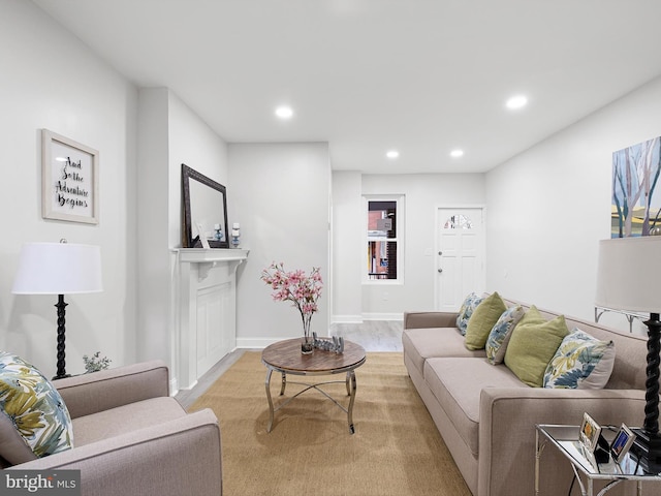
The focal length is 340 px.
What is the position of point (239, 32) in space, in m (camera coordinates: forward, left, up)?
(2.13, 0.57, 1.34)

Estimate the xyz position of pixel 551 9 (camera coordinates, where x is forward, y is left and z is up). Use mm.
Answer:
(1905, -1226, 1324)

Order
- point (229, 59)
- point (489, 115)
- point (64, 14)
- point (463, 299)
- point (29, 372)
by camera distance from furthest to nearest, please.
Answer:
point (463, 299) > point (489, 115) > point (229, 59) > point (64, 14) > point (29, 372)

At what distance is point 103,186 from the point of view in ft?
8.09

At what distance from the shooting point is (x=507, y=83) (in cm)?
274

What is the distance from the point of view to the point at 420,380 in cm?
261

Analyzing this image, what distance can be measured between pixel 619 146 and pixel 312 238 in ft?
10.2

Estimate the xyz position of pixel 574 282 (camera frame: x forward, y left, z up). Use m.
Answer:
(3.60, -2.57, -0.36)

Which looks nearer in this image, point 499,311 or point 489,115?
point 499,311

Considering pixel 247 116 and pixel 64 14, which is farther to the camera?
pixel 247 116

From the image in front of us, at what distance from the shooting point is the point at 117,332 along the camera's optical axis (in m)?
2.57

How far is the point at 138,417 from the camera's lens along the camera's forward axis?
4.98 ft

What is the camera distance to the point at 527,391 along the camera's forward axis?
1.45 m

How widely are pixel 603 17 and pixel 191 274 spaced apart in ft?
11.1

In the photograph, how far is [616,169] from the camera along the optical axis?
3.03 m

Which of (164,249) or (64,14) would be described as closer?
(64,14)

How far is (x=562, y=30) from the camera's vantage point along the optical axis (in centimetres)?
208

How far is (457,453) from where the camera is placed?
180 cm

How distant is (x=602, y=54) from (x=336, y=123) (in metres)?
2.21

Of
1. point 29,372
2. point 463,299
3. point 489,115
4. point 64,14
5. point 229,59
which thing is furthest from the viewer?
point 463,299

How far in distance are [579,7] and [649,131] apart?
148cm

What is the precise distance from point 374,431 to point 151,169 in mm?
2653

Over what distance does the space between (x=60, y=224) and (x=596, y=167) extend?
4.39 m
